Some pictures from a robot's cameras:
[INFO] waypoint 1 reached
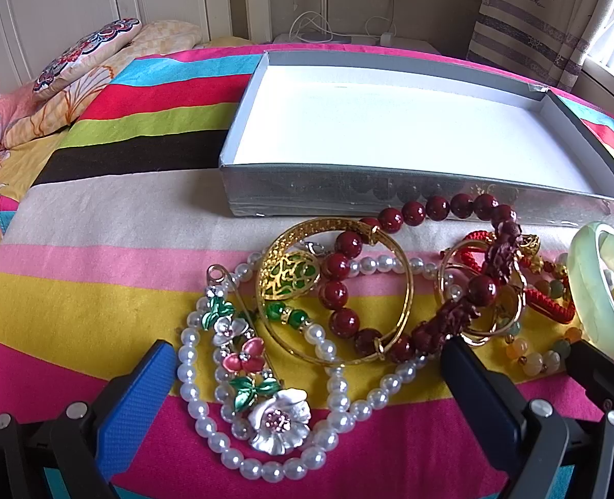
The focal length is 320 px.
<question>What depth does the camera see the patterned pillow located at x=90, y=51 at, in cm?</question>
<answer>Approx. 54.1 cm</answer>
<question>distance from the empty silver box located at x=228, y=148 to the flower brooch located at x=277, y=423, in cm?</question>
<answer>Approx. 11.6 cm</answer>
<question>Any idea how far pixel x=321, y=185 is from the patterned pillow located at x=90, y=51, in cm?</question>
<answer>Approx. 84.0 cm</answer>
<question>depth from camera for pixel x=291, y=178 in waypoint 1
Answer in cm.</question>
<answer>Approx. 13.4 cm</answer>
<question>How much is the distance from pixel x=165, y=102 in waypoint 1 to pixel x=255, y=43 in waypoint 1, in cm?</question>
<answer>Approx. 79.3 cm</answer>
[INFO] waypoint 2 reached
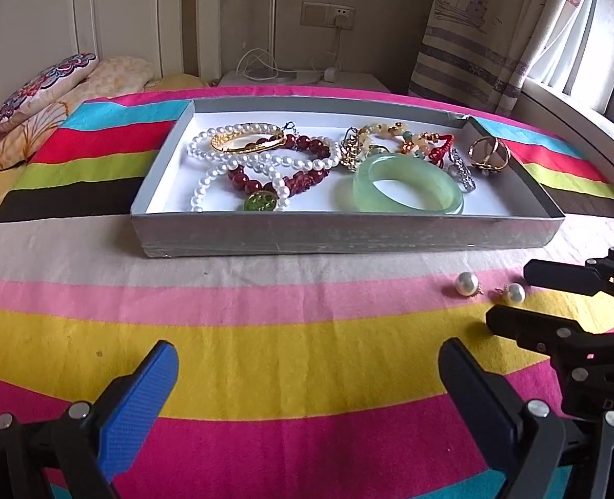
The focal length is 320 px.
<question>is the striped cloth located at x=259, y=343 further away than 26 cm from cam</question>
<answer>No</answer>
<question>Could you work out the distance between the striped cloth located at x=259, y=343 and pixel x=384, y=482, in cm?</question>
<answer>Approx. 8.3 cm</answer>
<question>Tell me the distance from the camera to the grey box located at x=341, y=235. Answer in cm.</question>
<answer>Approx. 16.7 cm</answer>
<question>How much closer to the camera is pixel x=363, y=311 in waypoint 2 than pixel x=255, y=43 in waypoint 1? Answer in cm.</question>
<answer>69.1 cm</answer>
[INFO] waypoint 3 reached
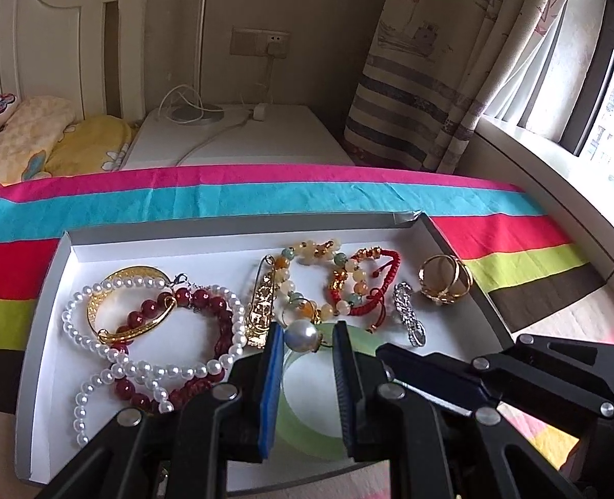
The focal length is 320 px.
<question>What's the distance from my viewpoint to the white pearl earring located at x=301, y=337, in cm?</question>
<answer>Approx. 12.1 cm</answer>
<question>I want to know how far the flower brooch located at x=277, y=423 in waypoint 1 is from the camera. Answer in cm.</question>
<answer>Approx. 8.9 cm</answer>
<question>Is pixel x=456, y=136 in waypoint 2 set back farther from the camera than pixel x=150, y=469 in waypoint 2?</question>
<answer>Yes</answer>
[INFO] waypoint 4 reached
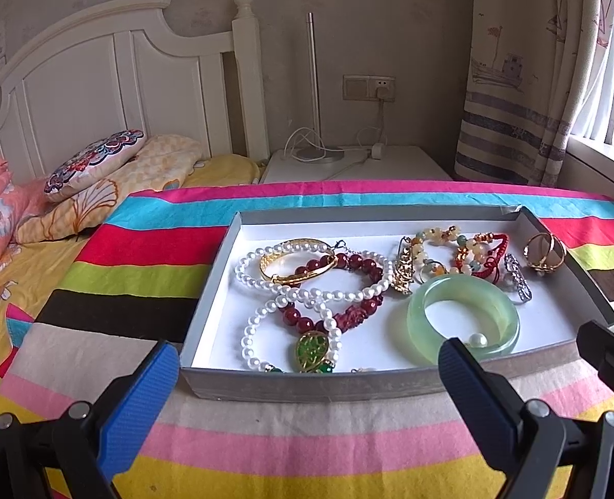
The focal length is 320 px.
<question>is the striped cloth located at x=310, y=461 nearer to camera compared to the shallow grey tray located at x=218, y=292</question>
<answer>Yes</answer>
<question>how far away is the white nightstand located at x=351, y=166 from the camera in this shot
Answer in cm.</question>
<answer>Approx. 85.6 cm</answer>
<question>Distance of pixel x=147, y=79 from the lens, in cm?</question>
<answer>Approx. 87.2 cm</answer>
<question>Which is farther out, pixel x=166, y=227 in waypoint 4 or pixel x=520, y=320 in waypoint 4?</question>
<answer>Pixel x=166, y=227 in waypoint 4</answer>
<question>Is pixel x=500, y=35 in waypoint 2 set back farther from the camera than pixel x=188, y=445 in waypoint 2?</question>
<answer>Yes</answer>
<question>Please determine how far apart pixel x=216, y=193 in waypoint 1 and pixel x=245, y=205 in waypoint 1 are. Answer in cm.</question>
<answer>Approx. 3.1 cm</answer>
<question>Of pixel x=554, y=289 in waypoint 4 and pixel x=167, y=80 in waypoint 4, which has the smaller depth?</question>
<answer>Pixel x=554, y=289 in waypoint 4</answer>
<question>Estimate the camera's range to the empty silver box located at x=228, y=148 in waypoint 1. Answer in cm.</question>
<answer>Approx. 13.9 cm</answer>
